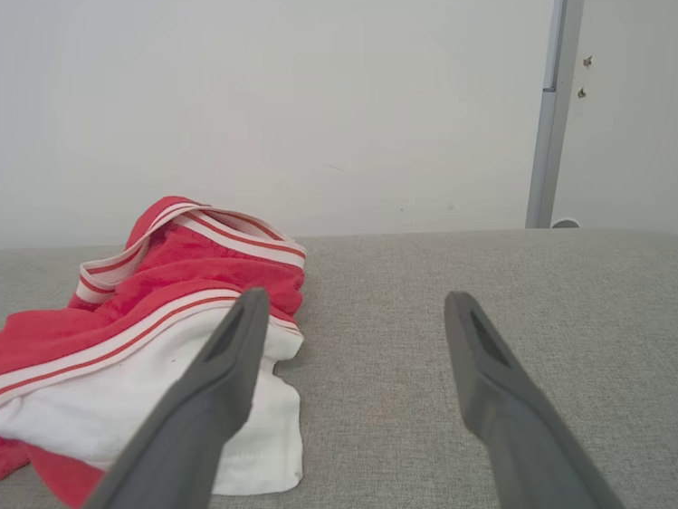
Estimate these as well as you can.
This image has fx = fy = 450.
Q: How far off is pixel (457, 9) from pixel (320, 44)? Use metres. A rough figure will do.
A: ~0.15 m.
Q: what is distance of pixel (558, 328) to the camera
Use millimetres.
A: ~287 mm.
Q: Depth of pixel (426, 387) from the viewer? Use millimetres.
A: ~254 mm.
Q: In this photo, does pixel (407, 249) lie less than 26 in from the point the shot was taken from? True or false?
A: True.
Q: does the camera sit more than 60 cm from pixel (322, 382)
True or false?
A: False.
